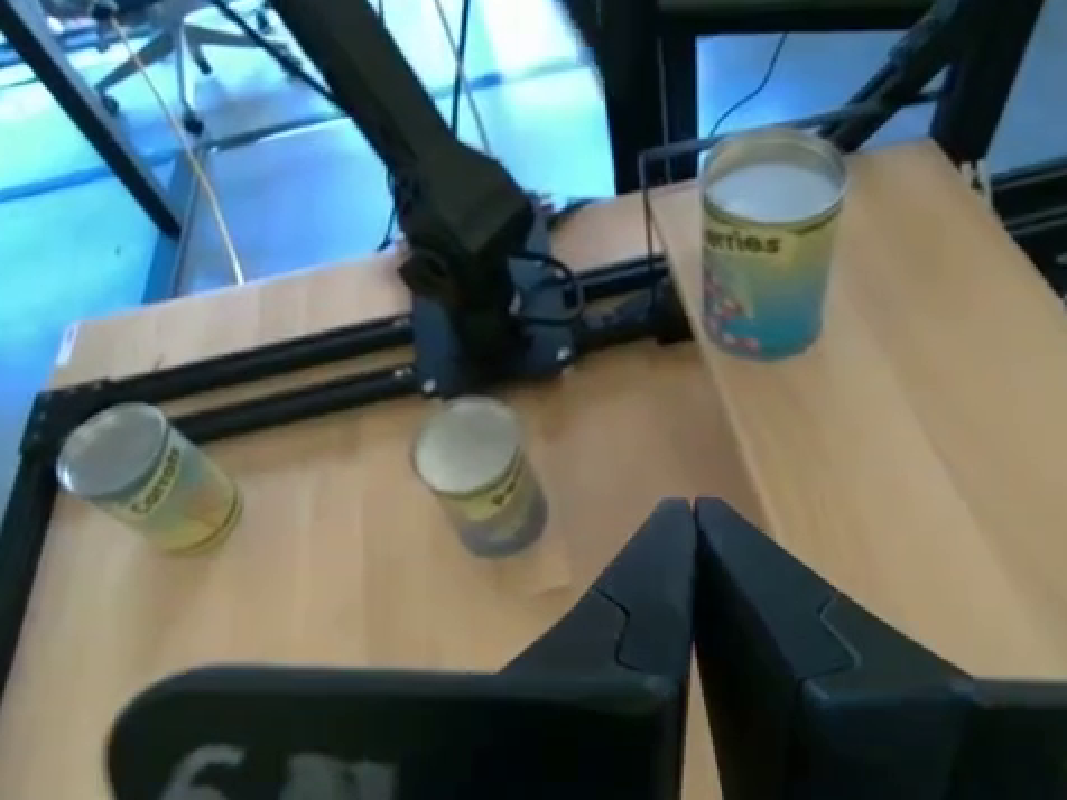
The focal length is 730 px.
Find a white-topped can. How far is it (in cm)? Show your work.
Position in the image: (467, 456)
Edge pixels: (434, 493), (526, 461)
Span in the image = sqrt((526 - 434)^2 + (493 - 461)^2) = 97 px
Physical span ≈ 5.7 cm
Distance from the camera = focal length * physical span / span in the image = 730 * 5.7 / 97 = 42.9 cm
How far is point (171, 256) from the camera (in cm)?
203.3
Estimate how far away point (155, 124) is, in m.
2.37
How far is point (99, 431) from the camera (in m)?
0.47
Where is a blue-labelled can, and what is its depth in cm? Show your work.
Position in the image: (776, 175)
Edge pixels: (774, 128), (774, 357)
Span in the image = 357 - 128 = 229 px
Physical span ≈ 11.5 cm
Distance from the camera = focal length * physical span / span in the image = 730 * 11.5 / 229 = 36.7 cm
